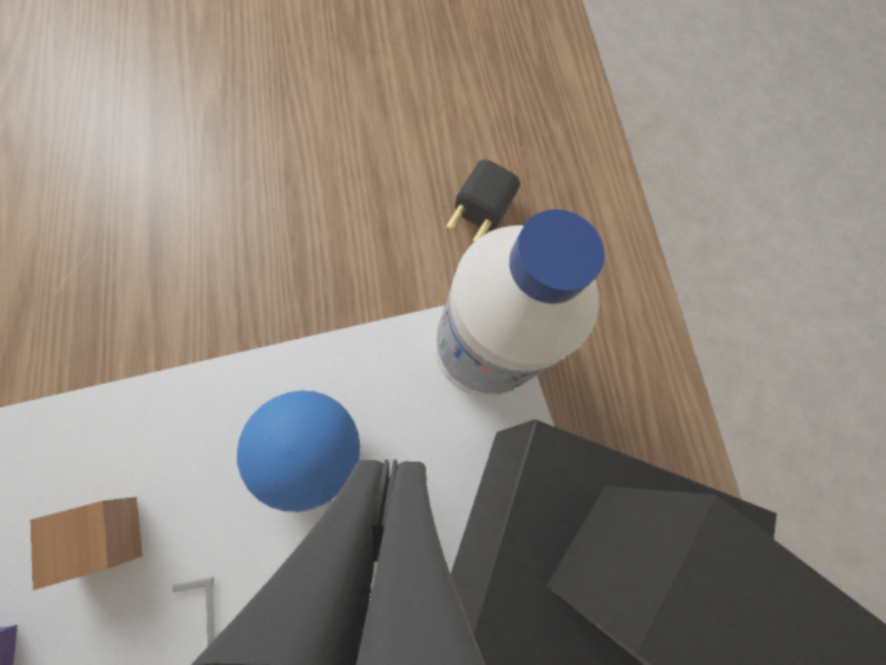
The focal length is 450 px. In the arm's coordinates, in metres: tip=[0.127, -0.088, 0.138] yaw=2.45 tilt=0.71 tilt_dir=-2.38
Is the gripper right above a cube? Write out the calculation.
Cube: at (83, 541)
Spot straight below the gripper: (390, 470)
Offset right in the image: about -0.132 m
Offset up in the image: about -0.032 m
Image right, in the arm's axes = (cos(yaw), sin(yaw)) = (cos(2.45), sin(2.45)) = (-0.770, 0.638)
Image up, in the arm's axes = (-sin(yaw), cos(yaw)) = (-0.638, -0.770)
Move = offset right * image right + offset up * image up = -0.132 * (-0.770, 0.638) + (-0.032) * (-0.638, -0.770) = (0.122, -0.060) m
New position = tip + move = (0.127, -0.088) + (0.122, -0.060) = (0.249, -0.148) m
Length of the move = sqrt(0.122^2 + (-0.060)^2) = 0.136 m
Lined up (within 0.02 m)? 0.136 >= 0.02, so no
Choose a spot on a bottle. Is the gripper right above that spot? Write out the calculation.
Bottle: at (519, 302)
Spot straight below the gripper: (390, 470)
Offset right in the image: about 0.043 m
Offset up in the image: about 0.061 m
Image right, in the arm's axes = (cos(yaw), sin(yaw)) = (cos(2.45), sin(2.45)) = (-0.770, 0.638)
Image up, in the arm's axes = (-sin(yaw), cos(yaw)) = (-0.638, -0.770)
Move = offset right * image right + offset up * image up = 0.043 * (-0.770, 0.638) + 0.061 * (-0.638, -0.770) = (-0.072, -0.020) m
New position = tip + move = (0.127, -0.088) + (-0.072, -0.020) = (0.055, -0.108) m
Length of the move = sqrt((-0.072)^2 + (-0.020)^2) = 0.075 m
Lined up (within 0.02 m)? 0.075 >= 0.02, so no
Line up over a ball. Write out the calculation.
Ball: at (298, 450)
Spot straight below the gripper: (390, 470)
Offset right in the image: about -0.040 m
Offset up in the image: about 0.007 m
Image right, in the arm's axes = (cos(yaw), sin(yaw)) = (cos(2.45), sin(2.45)) = (-0.770, 0.638)
Image up, in the arm's axes = (-sin(yaw), cos(yaw)) = (-0.638, -0.770)
Move = offset right * image right + offset up * image up = -0.040 * (-0.770, 0.638) + 0.007 * (-0.638, -0.770) = (0.026, -0.031) m
New position = tip + move = (0.127, -0.088) + (0.026, -0.031) = (0.153, -0.119) m
Length of the move = sqrt(0.026^2 + (-0.031)^2) = 0.040 m
Lined up already (within 0.02 m)? 0.040 >= 0.02, so no
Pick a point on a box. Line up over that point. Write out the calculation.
Box: at (535, 536)
Spot straight below the gripper: (390, 470)
Offset right in the image: about 0.058 m
Offset up in the image: about -0.022 m
Image right, in the arm's axes = (cos(yaw), sin(yaw)) = (cos(2.45), sin(2.45)) = (-0.770, 0.638)
Image up, in the arm's axes = (-sin(yaw), cos(yaw)) = (-0.638, -0.770)
Move = offset right * image right + offset up * image up = 0.058 * (-0.770, 0.638) + (-0.022) * (-0.638, -0.770) = (-0.031, 0.054) m
New position = tip + move = (0.127, -0.088) + (-0.031, 0.054) = (0.096, -0.034) m
Length of the move = sqrt((-0.031)^2 + 0.054^2) = 0.062 m
Lined up already (within 0.02 m)? 0.062 >= 0.02, so no
